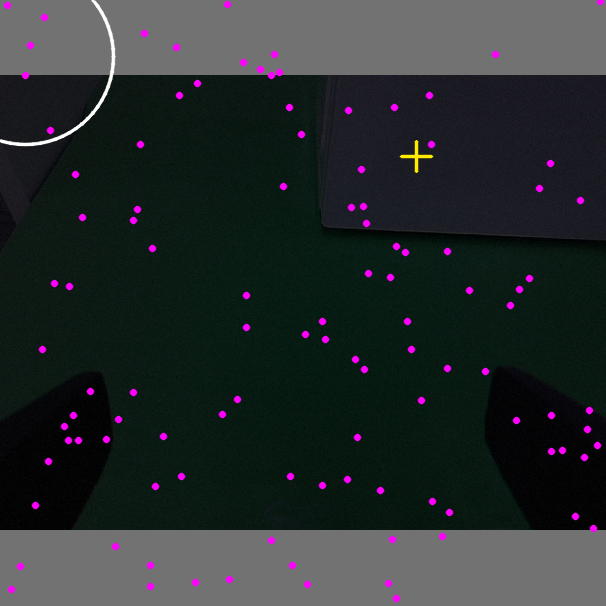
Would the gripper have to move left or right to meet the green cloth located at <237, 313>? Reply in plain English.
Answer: My answer: left.
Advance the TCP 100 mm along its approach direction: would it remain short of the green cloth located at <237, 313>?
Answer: yep
